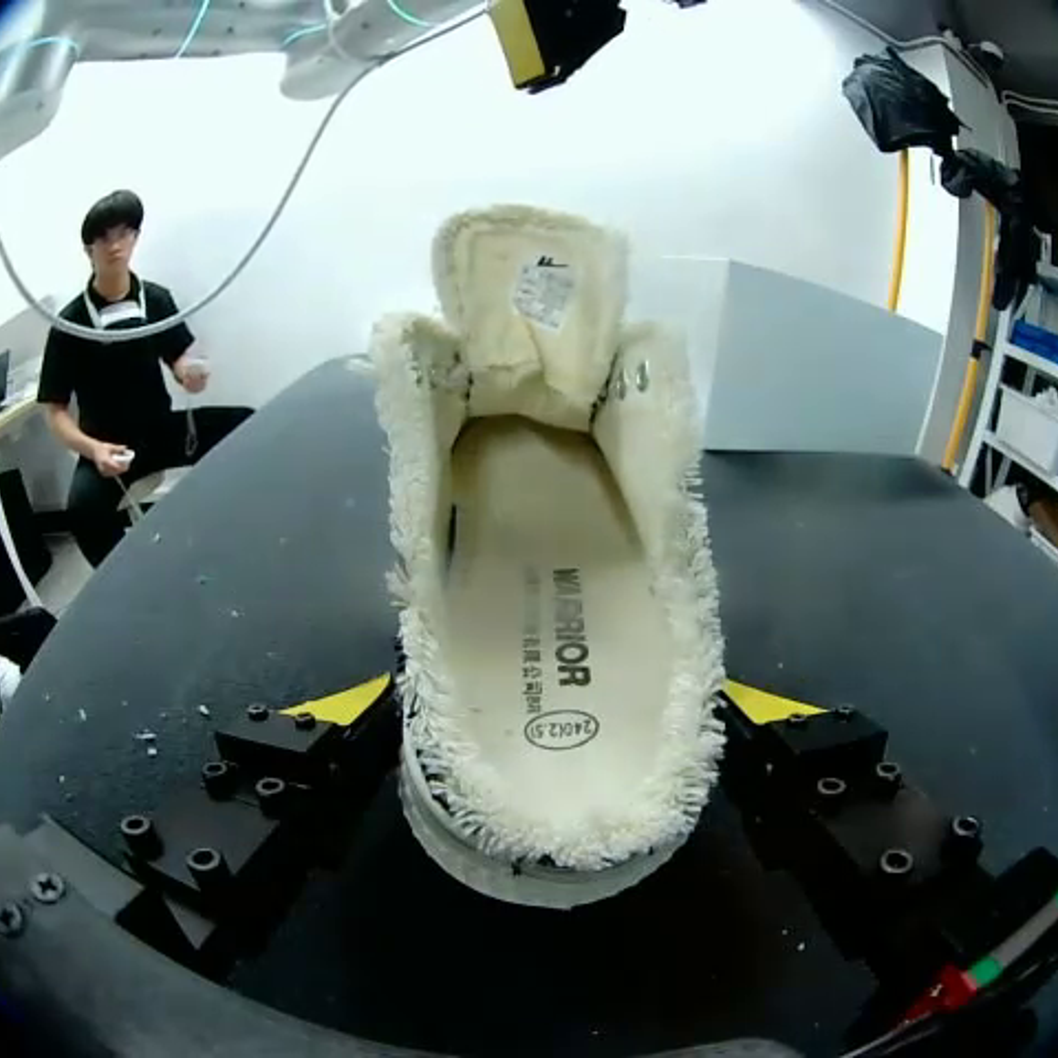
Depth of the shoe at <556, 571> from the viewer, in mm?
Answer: 149 mm.
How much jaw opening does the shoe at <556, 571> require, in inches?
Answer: 2.8 in.
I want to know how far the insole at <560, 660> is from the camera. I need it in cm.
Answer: 12.2 cm.
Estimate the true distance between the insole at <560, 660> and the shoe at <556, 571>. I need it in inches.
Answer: 1.3 in.
